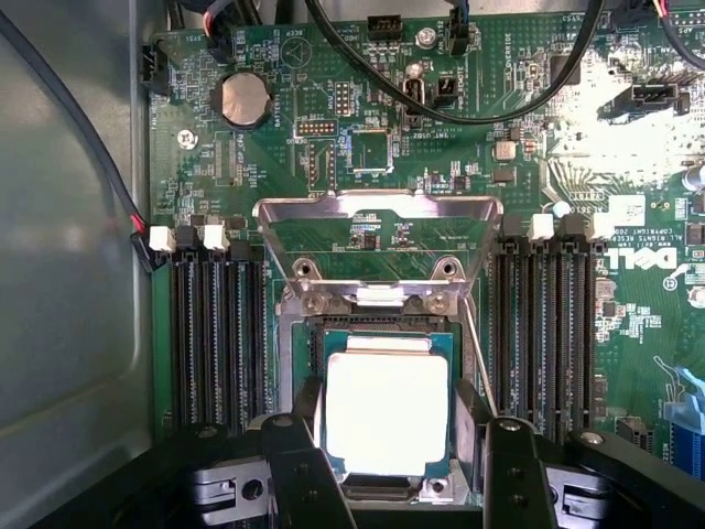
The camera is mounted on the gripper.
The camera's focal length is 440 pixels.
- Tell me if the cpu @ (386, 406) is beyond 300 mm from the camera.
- No
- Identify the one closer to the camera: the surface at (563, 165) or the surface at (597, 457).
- The surface at (597, 457)
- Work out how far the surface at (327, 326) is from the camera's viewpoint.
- 165 mm
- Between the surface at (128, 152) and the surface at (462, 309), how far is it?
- 141 mm
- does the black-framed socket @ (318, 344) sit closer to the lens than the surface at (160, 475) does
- No
